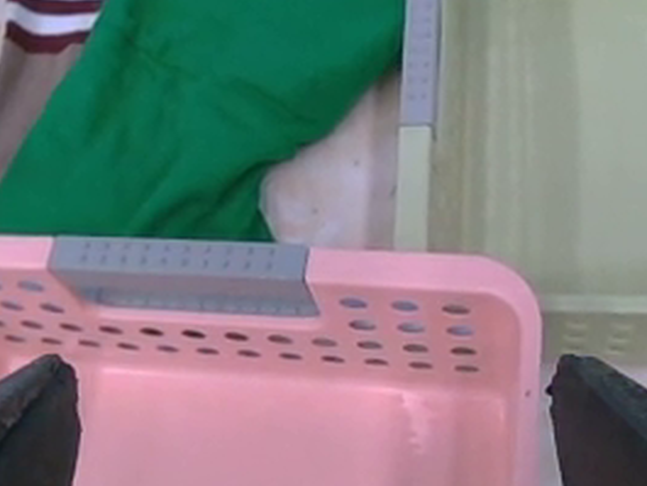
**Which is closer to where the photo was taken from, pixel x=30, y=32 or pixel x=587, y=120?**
pixel x=587, y=120

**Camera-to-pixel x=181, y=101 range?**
roughly 42.4 cm

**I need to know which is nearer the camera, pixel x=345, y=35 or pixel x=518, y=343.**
pixel x=518, y=343

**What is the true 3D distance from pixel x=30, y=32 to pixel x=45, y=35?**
roughly 0.7 cm

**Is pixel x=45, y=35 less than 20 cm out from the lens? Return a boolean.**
false

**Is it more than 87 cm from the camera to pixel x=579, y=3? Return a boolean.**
false

